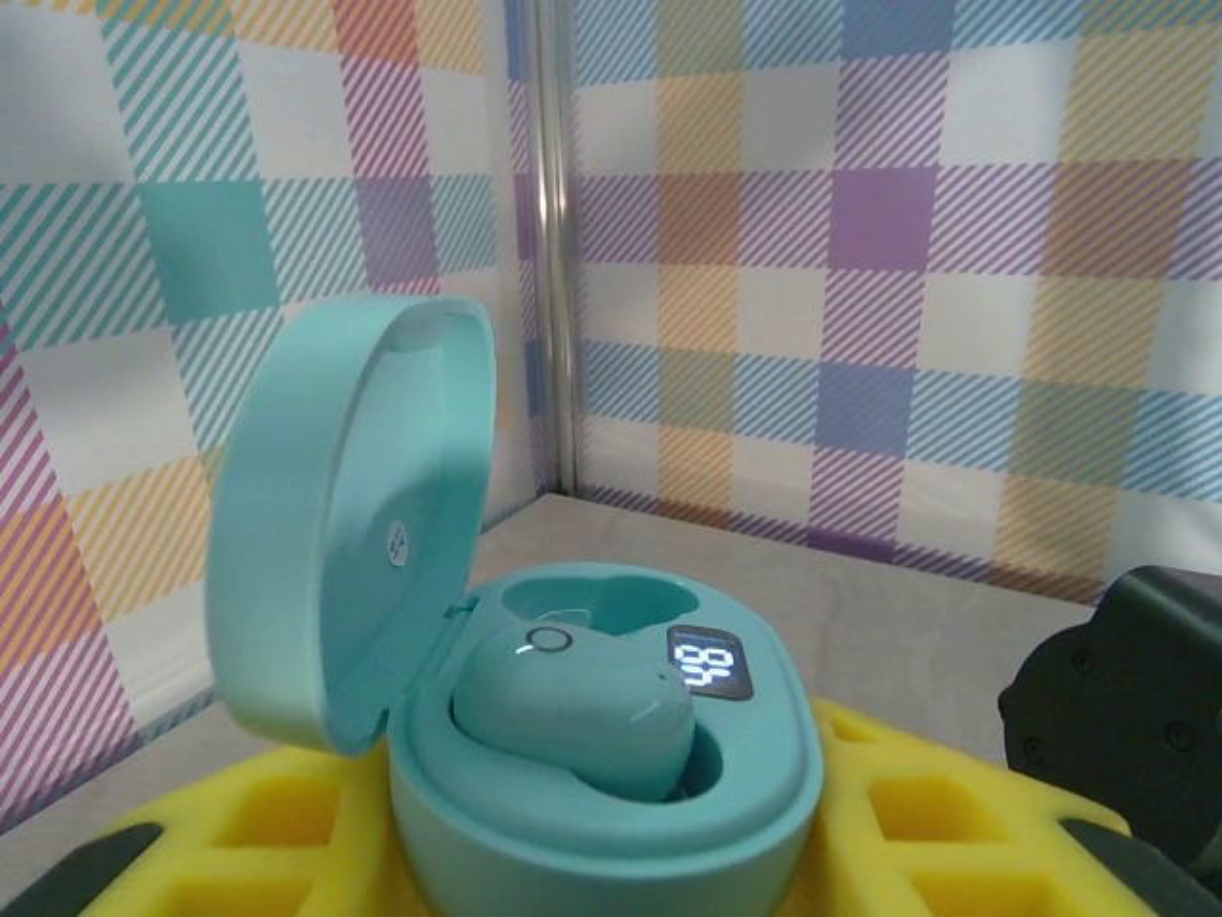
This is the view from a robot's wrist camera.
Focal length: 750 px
1. If the photo were rotated 180 degrees, would the lid at pixel (379,453) be to the left or right of the seated earbud at pixel (575,698)?
right
2. If you walked around to the far side and faced the camera, would the lid at pixel (379,453) be on your left or right relative to the seated earbud at pixel (575,698)?
right
